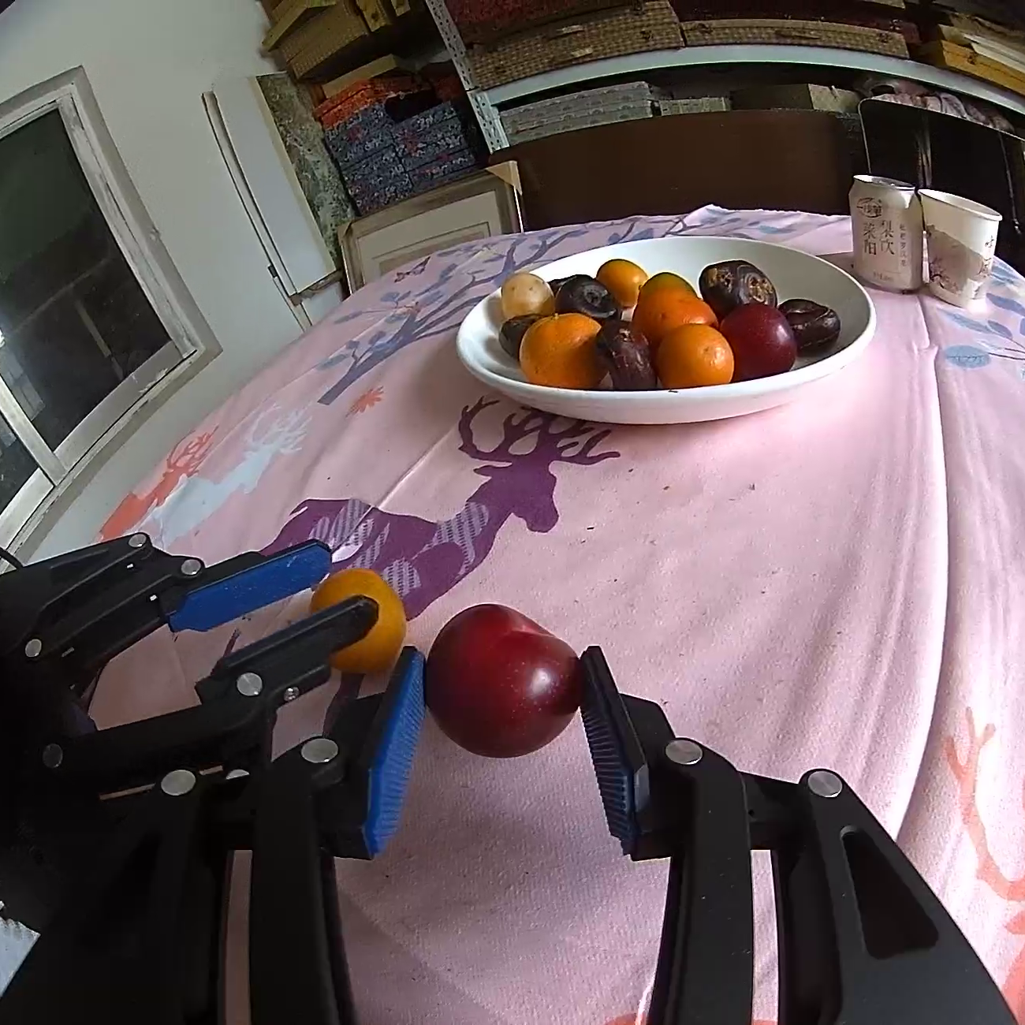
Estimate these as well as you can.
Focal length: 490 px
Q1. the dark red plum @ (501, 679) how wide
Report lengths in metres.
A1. Approximately 0.039 m.

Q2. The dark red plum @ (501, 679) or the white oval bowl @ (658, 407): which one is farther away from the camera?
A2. The white oval bowl.

